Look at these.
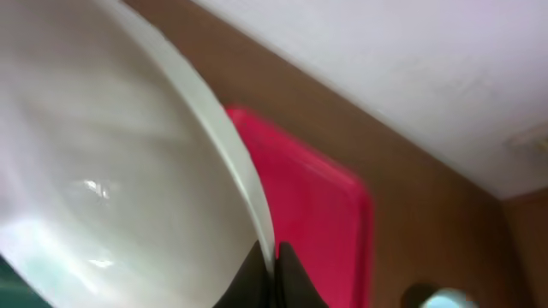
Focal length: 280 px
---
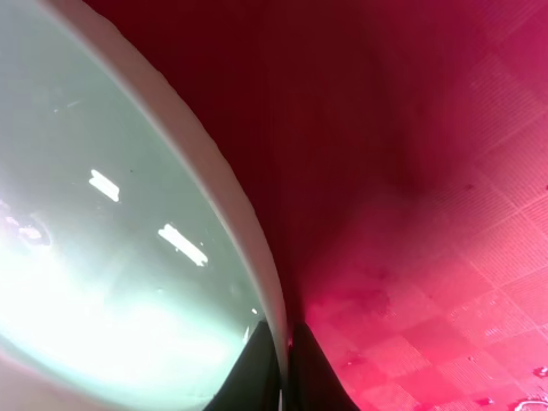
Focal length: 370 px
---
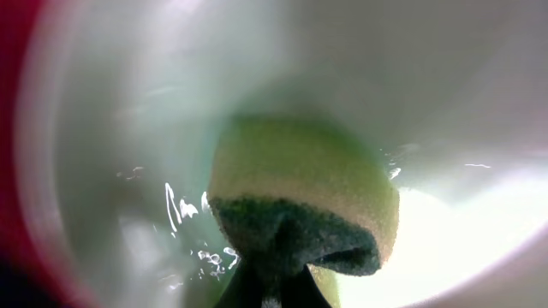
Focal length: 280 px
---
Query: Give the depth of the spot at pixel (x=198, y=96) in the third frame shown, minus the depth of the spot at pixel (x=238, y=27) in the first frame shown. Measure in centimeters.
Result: -47.0 cm.
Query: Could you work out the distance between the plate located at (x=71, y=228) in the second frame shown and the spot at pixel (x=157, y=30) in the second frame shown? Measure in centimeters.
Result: 6.2 cm.
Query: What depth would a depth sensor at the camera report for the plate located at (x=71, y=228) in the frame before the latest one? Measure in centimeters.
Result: 10.5 cm.
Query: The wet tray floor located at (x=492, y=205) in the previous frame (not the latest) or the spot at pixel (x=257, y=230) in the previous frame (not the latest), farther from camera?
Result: The spot at pixel (x=257, y=230) in the previous frame (not the latest).
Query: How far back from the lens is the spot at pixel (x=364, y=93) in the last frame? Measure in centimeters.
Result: 7.9 cm.
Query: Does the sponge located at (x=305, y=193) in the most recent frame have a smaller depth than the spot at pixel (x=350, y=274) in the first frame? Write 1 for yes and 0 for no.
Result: 1
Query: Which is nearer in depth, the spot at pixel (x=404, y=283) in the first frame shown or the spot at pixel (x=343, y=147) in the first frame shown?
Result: The spot at pixel (x=404, y=283) in the first frame shown.
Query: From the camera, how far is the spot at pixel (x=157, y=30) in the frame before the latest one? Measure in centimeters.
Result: 7.1 cm.
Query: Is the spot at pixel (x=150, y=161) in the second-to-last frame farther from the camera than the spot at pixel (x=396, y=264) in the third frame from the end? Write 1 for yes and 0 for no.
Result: 0
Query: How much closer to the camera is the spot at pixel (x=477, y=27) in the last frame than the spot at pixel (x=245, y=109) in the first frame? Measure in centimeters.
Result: 38.9 cm.
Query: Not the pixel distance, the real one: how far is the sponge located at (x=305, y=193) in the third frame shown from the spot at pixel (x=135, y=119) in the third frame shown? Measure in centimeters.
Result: 5.3 cm.
